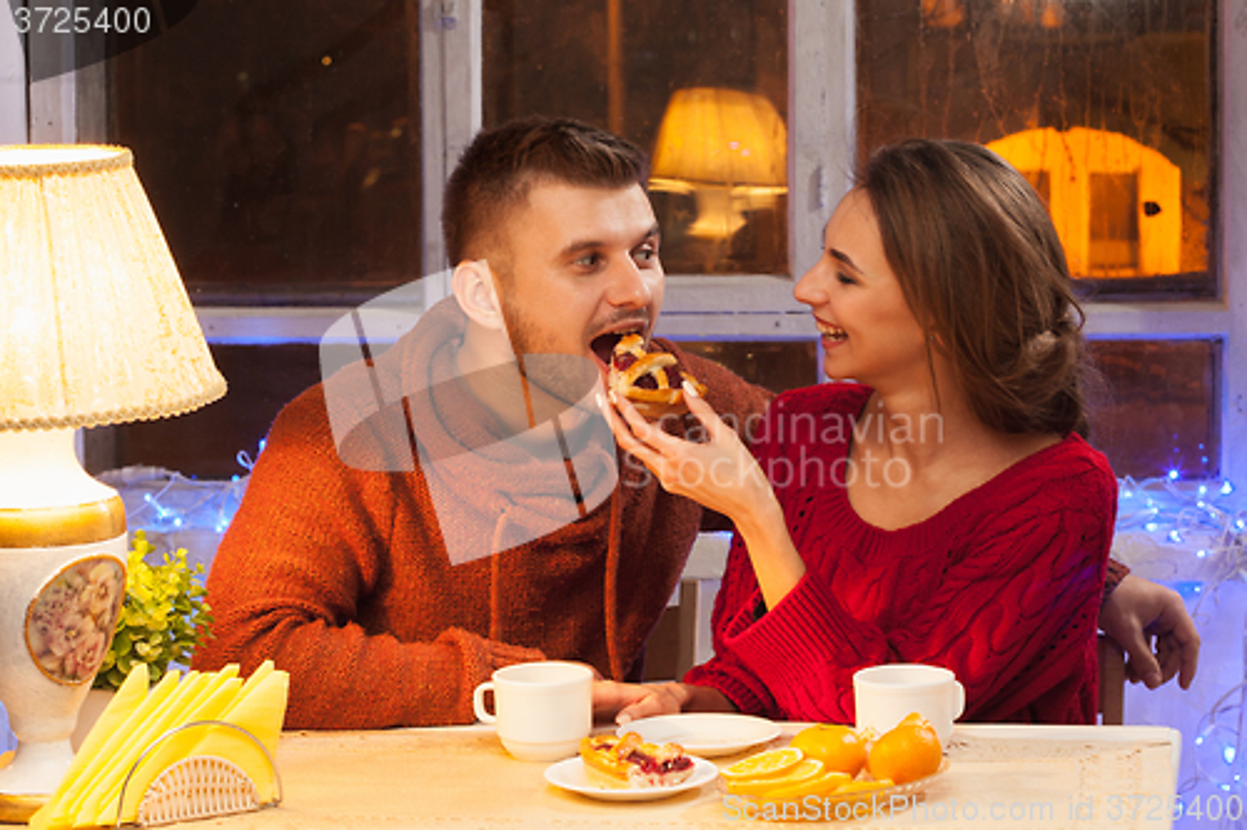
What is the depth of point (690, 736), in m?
2.435
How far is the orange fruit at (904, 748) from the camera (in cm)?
226.9
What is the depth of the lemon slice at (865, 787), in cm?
225.0
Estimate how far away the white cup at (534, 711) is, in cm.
235.7
